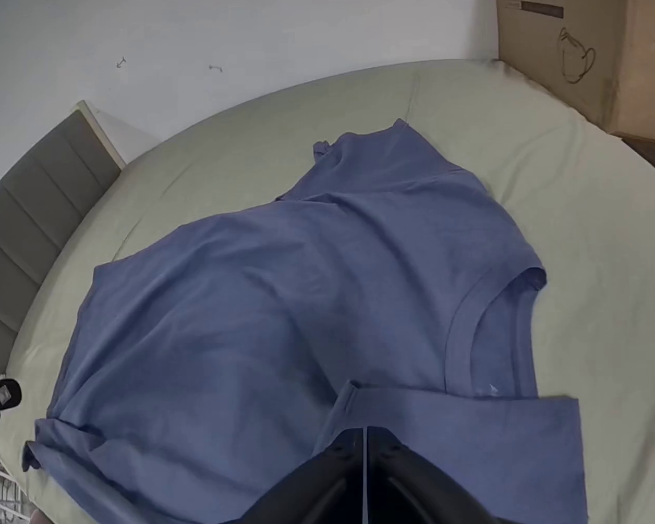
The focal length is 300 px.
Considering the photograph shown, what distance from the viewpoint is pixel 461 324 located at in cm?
20.0

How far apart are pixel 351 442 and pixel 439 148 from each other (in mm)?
394

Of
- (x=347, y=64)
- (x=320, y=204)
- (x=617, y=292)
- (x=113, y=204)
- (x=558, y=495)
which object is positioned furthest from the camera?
(x=347, y=64)

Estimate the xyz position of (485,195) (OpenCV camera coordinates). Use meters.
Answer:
(0.159, -0.074, 0.273)

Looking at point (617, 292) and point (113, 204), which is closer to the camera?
point (617, 292)

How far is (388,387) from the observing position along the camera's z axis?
18.5 cm

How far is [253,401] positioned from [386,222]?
0.200 m

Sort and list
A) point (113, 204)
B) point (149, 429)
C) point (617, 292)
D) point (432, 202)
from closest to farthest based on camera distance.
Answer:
1. point (617, 292)
2. point (149, 429)
3. point (432, 202)
4. point (113, 204)

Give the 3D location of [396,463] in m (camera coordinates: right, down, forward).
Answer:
(0.019, 0.058, 0.070)

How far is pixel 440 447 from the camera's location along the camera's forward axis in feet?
0.485

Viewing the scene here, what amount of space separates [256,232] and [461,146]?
29.5 centimetres

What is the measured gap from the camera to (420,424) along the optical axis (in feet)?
0.527

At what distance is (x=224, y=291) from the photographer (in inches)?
11.70

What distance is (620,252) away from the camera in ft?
0.640

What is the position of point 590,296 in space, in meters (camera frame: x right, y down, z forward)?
(0.219, 0.020, 0.181)

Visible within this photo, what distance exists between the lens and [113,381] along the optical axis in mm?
270

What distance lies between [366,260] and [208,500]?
24.1cm

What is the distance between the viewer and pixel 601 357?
14.8 centimetres

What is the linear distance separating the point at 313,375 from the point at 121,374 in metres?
0.240

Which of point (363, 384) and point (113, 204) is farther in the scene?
point (113, 204)

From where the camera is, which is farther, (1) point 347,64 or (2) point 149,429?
(1) point 347,64

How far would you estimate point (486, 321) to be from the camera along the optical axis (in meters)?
0.199

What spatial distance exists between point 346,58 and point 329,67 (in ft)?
0.202
